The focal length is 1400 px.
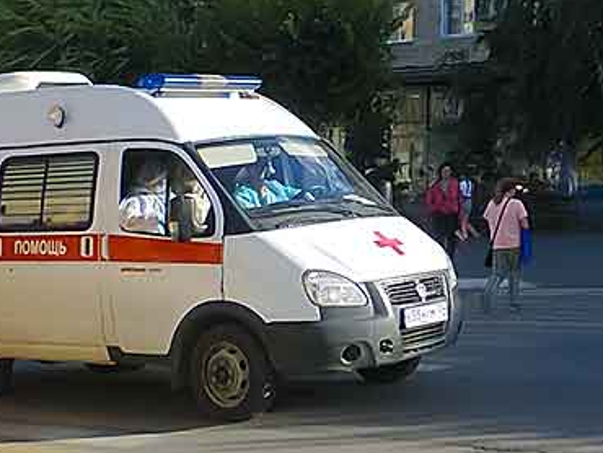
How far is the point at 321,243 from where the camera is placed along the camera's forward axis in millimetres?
9226

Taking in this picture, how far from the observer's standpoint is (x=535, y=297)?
18.6 m

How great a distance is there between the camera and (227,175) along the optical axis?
9694 millimetres

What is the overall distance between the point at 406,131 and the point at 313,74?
12.7 m

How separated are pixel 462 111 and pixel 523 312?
1849cm

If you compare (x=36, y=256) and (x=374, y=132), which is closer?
(x=36, y=256)

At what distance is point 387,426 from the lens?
9.14m

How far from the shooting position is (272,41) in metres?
32.2

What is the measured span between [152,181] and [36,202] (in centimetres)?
111

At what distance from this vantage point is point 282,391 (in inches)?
417

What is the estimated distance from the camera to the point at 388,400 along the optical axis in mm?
10122

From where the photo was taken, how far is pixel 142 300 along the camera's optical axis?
9.75 m

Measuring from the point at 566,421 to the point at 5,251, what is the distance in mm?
4350

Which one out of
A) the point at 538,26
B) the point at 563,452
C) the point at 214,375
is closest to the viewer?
the point at 563,452

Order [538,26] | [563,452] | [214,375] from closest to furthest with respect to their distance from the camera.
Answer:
[563,452] → [214,375] → [538,26]

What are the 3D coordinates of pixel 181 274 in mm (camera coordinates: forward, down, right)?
(9540, 323, -800)

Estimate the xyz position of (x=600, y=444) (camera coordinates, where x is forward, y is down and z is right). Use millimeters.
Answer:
(8204, 1299, 1777)

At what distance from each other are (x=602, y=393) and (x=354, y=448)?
250 centimetres

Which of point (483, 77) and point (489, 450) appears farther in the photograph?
point (483, 77)

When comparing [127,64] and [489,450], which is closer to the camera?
[489,450]

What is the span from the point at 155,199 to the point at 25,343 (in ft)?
5.27

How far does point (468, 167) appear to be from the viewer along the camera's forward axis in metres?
34.4

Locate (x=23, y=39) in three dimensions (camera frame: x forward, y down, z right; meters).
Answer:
(35.74, -4.68, -6.91)
